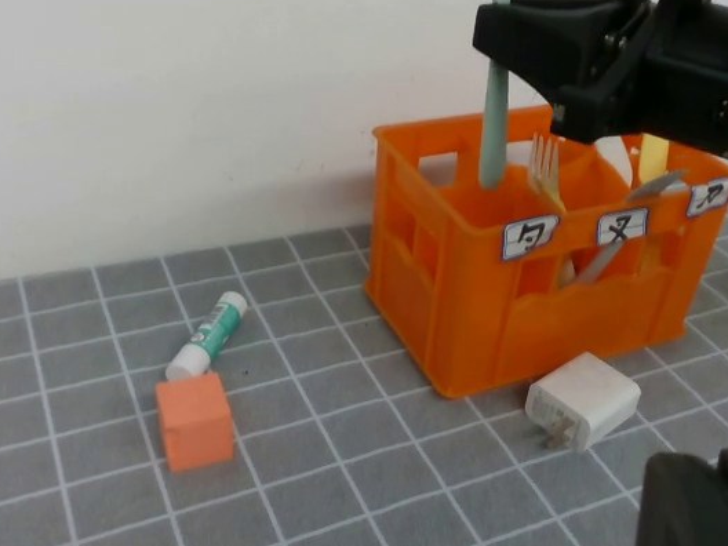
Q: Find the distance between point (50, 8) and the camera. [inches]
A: Point (50, 8) sits about 21.1 in away.
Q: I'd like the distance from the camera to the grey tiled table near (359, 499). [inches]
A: It's about 18.2 in away.
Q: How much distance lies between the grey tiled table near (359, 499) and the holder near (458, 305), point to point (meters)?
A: Around 0.126 m, point to point.
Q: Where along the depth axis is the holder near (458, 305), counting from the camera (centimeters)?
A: About 49.0 cm.
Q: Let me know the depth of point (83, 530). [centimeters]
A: 44.0 cm.
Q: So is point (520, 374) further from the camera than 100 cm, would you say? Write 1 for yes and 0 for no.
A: 0
